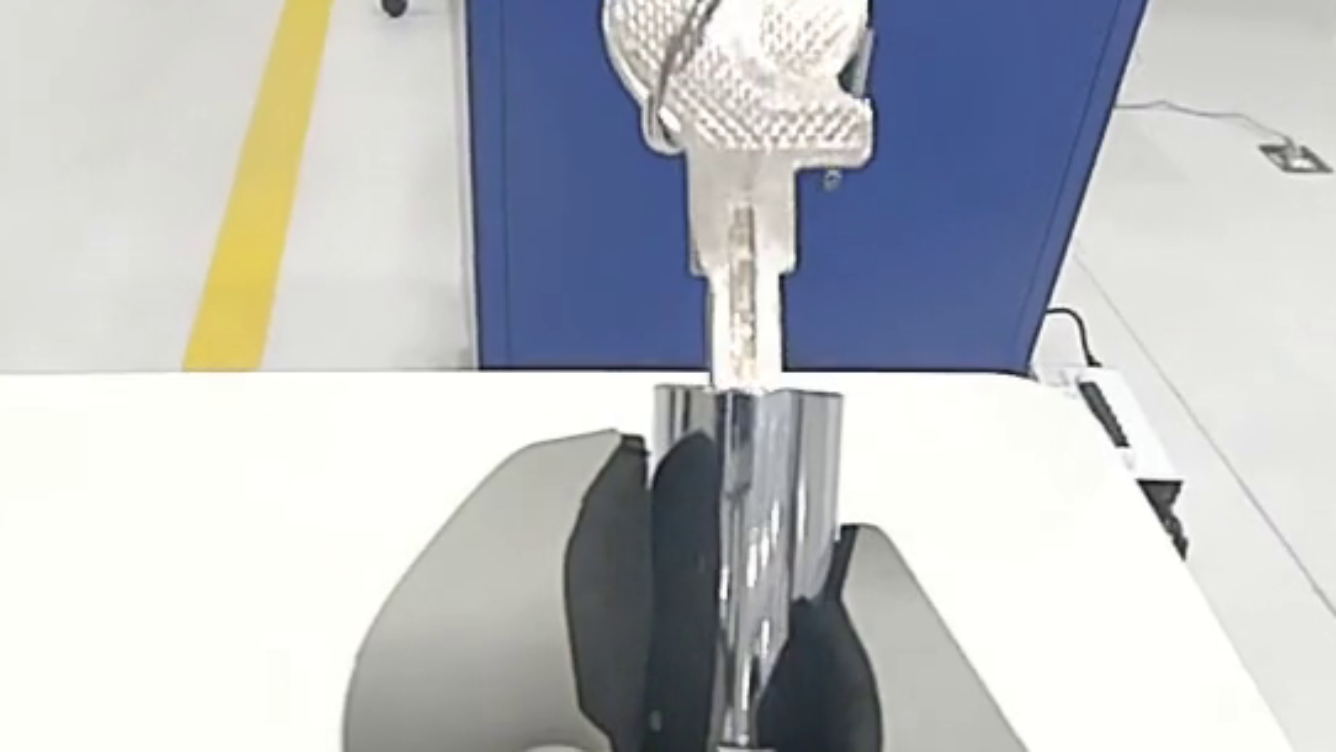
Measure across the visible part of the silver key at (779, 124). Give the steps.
Physical span ≈ 2.2 cm
Endpoints: (644, 130), (871, 120)
Span in the image = √((871 - 644)² + (130 - 120)²) = 227 px
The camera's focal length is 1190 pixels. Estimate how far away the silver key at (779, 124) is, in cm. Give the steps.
Distance = focal length × physical span / span in the image = 1190 × 2.2 / 227 = 11.5 cm
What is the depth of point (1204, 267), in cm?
214.0
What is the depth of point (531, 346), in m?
1.220
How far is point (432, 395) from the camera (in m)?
0.573
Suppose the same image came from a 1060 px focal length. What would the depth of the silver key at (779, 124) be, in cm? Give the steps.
Distance = focal length × physical span / span in the image = 1060 × 2.2 / 227 = 10.3 cm
